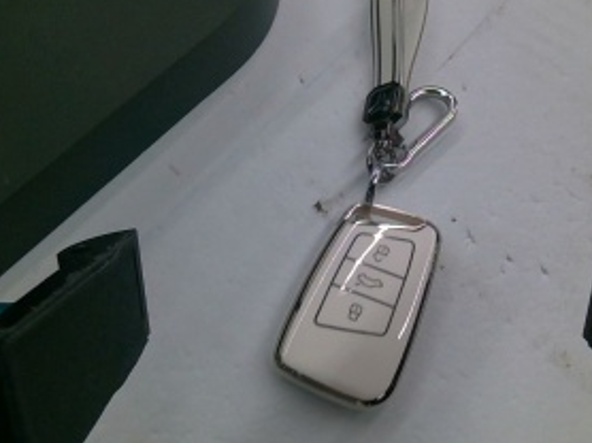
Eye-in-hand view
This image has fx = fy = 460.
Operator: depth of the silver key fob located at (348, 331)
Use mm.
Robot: 146 mm, roughly.
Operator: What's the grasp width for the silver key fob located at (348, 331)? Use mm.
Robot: Something like 38 mm.
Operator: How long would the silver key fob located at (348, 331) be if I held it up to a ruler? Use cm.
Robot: It measures roughly 7.0 cm.
